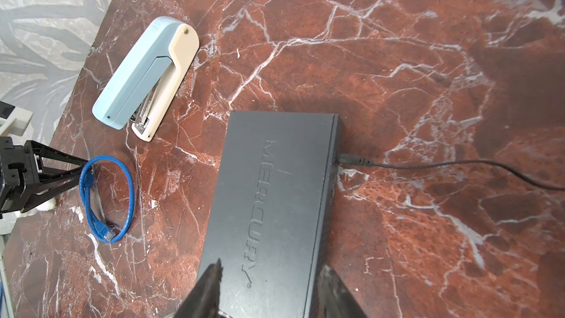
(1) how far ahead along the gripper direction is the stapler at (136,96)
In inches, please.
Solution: roughly 8.1 in
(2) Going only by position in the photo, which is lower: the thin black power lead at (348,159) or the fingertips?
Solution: the fingertips
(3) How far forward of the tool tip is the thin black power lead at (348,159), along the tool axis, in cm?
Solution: roughly 8.2 cm
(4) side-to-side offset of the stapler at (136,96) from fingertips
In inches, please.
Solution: left by 6.0 in
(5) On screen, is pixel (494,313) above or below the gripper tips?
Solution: below
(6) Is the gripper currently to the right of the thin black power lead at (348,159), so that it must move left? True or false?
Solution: false
